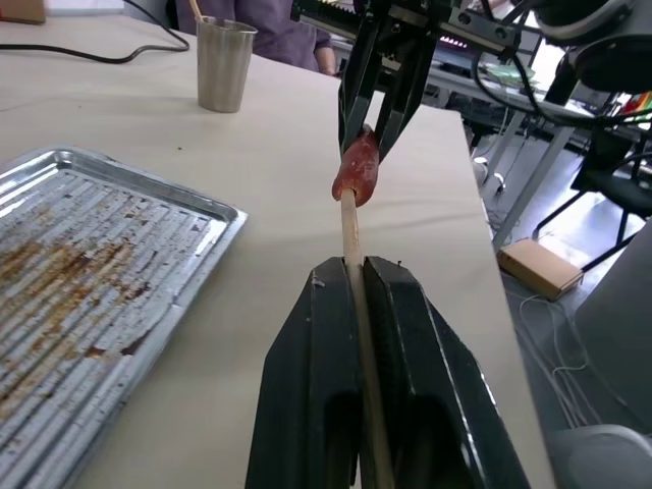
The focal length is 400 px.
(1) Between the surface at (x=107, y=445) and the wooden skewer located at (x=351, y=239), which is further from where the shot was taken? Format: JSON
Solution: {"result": "surface at (x=107, y=445)"}
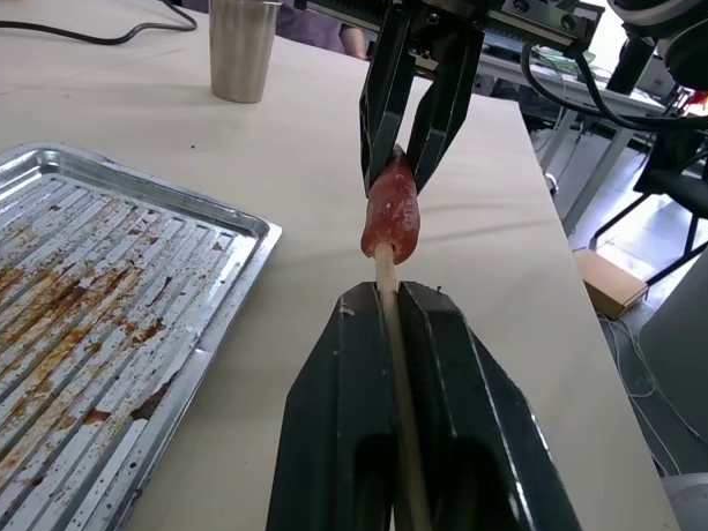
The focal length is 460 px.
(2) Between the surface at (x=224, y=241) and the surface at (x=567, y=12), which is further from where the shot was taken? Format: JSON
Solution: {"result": "surface at (x=224, y=241)"}
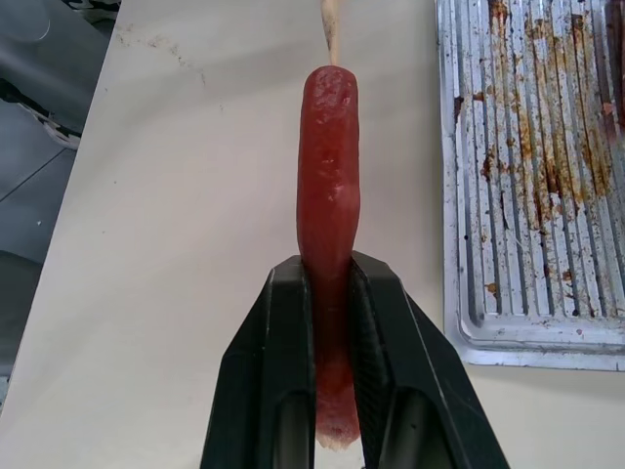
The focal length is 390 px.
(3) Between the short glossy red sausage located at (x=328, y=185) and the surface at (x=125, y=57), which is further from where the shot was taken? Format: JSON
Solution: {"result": "surface at (x=125, y=57)"}
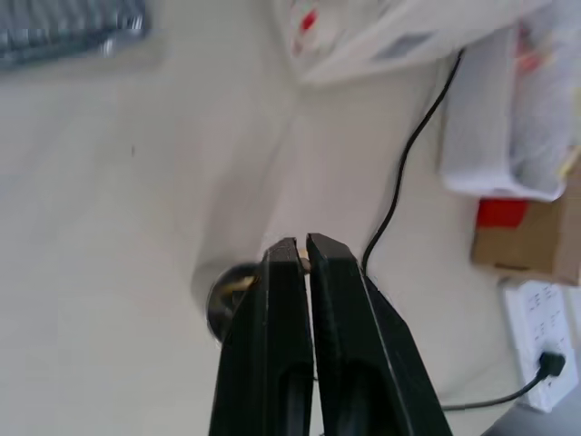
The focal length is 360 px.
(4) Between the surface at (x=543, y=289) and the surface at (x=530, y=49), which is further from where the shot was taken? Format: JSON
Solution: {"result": "surface at (x=543, y=289)"}
